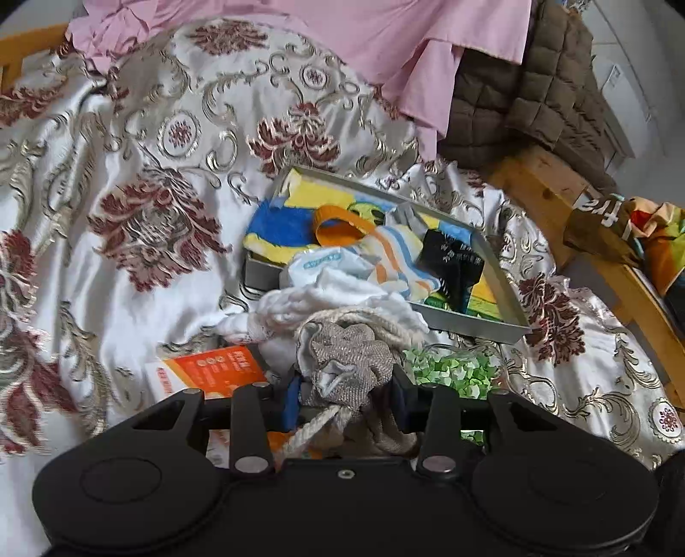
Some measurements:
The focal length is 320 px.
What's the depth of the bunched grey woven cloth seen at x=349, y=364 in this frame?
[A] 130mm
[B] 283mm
A
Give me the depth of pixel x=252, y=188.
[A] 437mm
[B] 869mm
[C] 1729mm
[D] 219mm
A
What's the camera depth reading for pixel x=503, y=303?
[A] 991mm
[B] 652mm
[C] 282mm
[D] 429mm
D
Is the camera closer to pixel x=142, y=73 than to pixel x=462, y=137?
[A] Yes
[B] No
A
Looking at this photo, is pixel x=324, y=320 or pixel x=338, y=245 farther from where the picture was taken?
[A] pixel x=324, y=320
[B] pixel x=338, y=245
B
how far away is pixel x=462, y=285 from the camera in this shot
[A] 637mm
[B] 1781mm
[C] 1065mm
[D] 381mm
D
